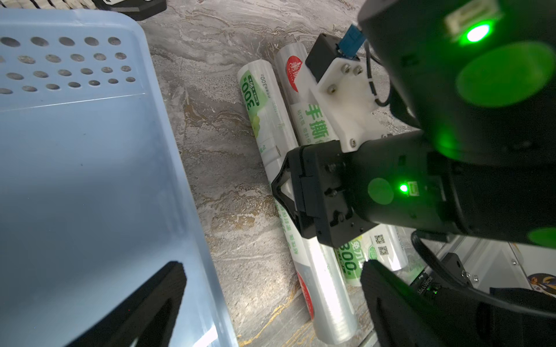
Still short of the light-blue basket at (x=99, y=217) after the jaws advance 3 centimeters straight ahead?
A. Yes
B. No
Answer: A. Yes
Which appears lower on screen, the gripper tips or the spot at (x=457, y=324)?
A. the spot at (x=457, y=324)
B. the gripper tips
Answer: A. the spot at (x=457, y=324)
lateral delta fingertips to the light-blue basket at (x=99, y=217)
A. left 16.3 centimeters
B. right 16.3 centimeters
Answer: A. left 16.3 centimeters
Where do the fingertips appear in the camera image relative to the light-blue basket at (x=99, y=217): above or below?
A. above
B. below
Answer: B. below
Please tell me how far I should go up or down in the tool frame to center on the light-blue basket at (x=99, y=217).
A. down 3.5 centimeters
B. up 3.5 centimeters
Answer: A. down 3.5 centimeters
